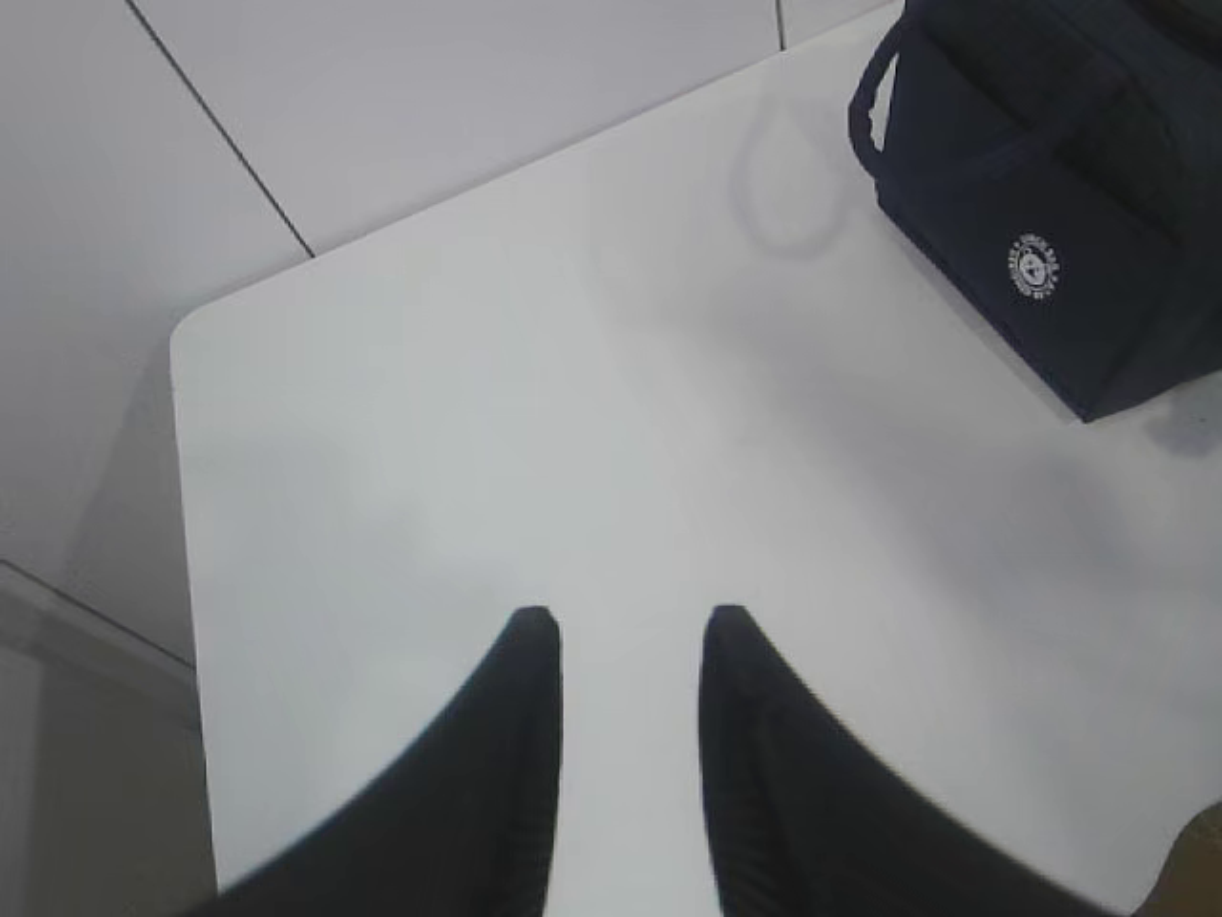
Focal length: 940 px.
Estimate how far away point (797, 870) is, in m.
0.07
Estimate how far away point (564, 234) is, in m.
0.71
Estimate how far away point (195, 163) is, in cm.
65.7
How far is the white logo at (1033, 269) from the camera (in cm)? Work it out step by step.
True size ≈ 3.5 cm
Endpoints: (1033, 235), (1033, 298)
Size in pixels = 298 − 235 = 63 px
Distance = focal length × true size ÷ size in pixels = 940 × 3.5 ÷ 63 = 52.2 cm
